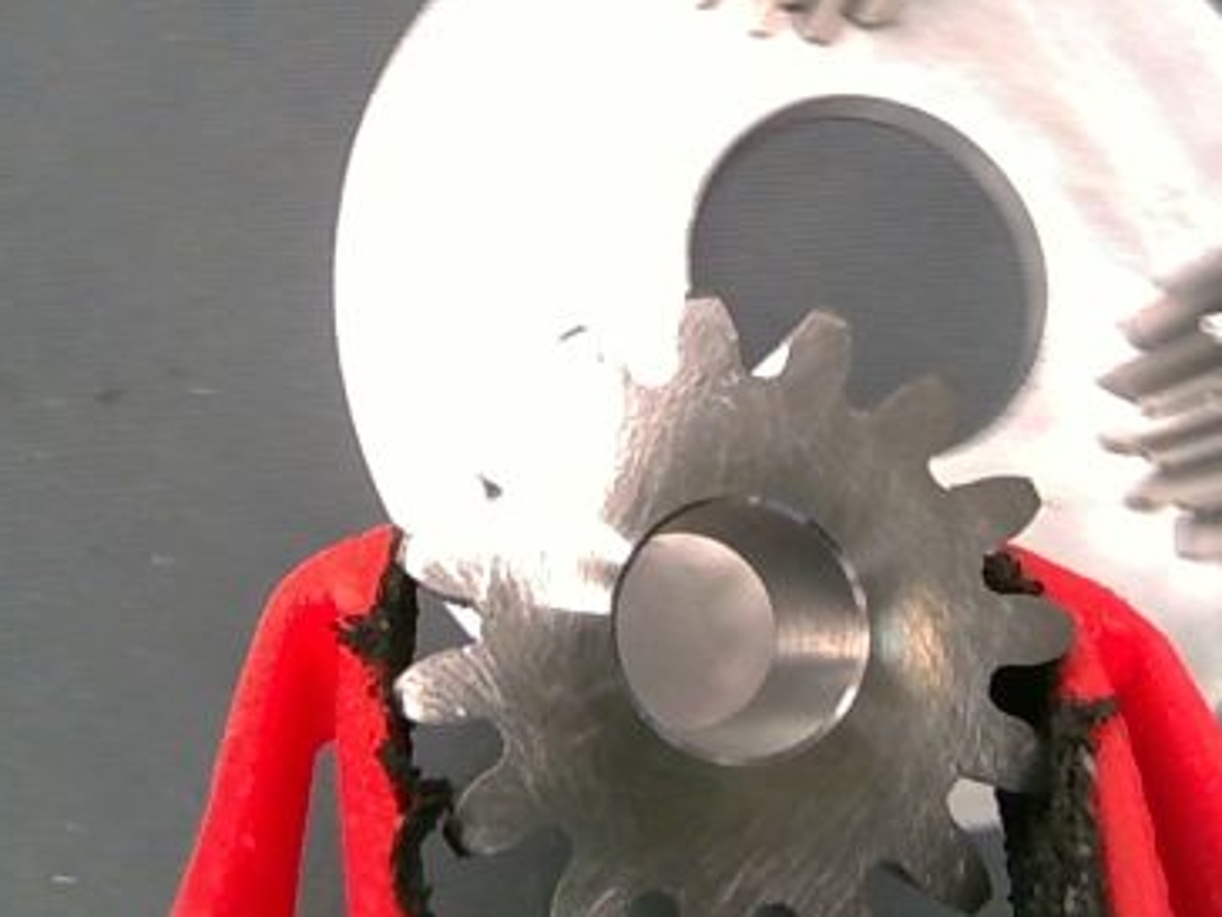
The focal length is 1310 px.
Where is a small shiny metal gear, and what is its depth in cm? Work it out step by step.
Pixel: (720, 777)
Edges: (555, 441), (950, 903)
Span in the image = √((950 - 555)² + (903 - 441)²) = 608 px
True span ≈ 3.5 cm
Distance from the camera = focal length × true span / span in the image = 1310 × 3.5 / 608 = 7.5 cm
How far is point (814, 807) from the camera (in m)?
0.076
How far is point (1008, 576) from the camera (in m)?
0.084
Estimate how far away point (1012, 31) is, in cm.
18.4
